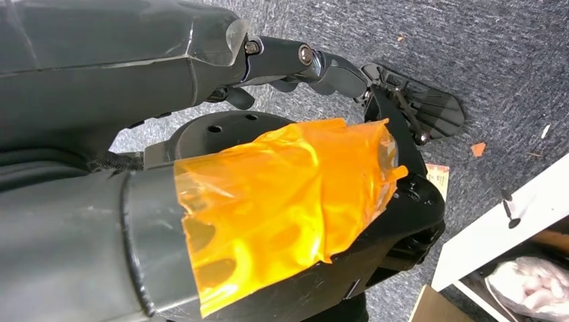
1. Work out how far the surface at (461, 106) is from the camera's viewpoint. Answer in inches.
20.3 in
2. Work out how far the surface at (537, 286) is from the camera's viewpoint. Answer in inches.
17.2 in
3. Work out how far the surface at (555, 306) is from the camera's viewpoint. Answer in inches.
17.1 in
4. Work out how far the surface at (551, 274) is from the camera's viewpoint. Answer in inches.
17.1 in
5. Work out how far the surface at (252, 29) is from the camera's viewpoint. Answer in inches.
28.9 in
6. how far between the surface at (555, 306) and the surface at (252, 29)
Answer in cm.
79.7 cm
